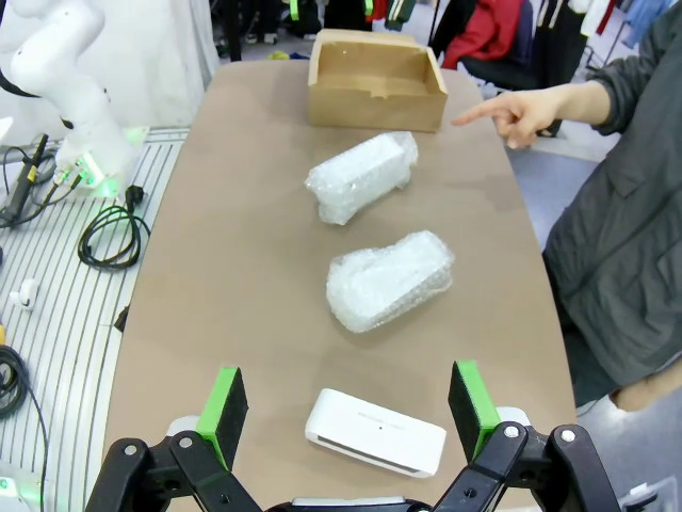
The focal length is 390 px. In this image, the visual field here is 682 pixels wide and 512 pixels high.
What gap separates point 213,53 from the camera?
1989mm

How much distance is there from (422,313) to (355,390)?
0.441 ft

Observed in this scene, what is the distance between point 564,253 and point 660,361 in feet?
0.90

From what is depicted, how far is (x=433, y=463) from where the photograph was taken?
0.33m

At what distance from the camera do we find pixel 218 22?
2.56m

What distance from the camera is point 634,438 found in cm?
122.7

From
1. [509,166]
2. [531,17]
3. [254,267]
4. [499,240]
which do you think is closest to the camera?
[254,267]

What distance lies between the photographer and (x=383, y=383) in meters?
0.44

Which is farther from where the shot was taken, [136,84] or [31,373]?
[136,84]

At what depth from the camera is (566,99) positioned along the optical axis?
0.47 metres

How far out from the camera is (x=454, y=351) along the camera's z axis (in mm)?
465

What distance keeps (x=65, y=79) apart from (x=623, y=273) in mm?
1018

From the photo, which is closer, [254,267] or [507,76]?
[254,267]

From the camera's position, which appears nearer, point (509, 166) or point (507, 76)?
point (509, 166)

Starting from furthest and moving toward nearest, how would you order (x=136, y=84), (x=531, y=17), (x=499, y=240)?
(x=531, y=17) > (x=136, y=84) > (x=499, y=240)

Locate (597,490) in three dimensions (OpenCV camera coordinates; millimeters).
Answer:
(57, 51, 63)

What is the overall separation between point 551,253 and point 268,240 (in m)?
0.54

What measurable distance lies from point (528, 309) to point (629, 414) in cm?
141.3

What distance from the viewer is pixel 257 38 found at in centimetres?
247.8

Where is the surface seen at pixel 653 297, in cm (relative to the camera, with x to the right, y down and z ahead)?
(46.1, 4.7, 44.2)

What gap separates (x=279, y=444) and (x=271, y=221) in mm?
311

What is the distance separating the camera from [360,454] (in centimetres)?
35.4

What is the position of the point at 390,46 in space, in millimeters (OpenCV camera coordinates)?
(100, -451, 713)
